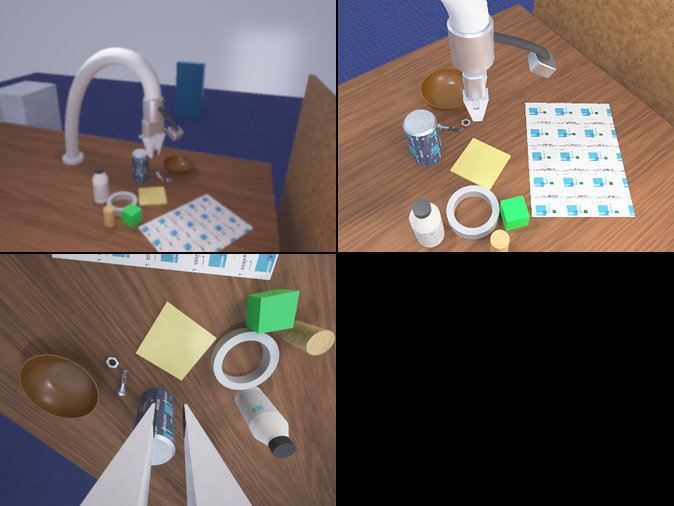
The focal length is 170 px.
Q1. Depth estimate for the cylinder at x=309, y=338, please. Reply in plain English.
A1. I'd say 22.2 cm.

Q2. Depth estimate for the spot at pixel x=183, y=343, please. Reply in plain English.
A2. I'd say 28.0 cm.

Q3. Depth estimate for the bolt at x=123, y=381, please. Reply in plain English.
A3. I'd say 30.8 cm.

Q4. Depth estimate for the can at x=162, y=423, please. Reply in plain English.
A4. I'd say 24.7 cm.

